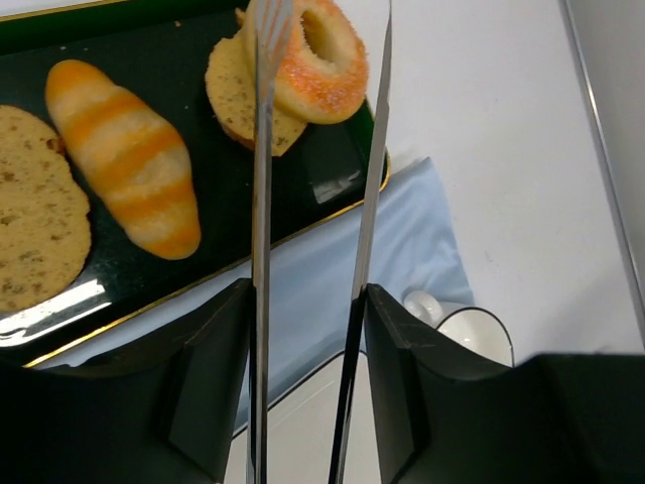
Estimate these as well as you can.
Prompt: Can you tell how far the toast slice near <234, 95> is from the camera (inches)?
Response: around 10 inches

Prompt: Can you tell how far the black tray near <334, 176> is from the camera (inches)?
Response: around 13 inches

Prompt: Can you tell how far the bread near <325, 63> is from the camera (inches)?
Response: around 10 inches

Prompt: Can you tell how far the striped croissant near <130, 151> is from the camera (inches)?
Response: around 9 inches

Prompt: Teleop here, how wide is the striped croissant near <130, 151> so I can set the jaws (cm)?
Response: around 6 centimeters

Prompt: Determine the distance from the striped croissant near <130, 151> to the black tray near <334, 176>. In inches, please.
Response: around 6 inches

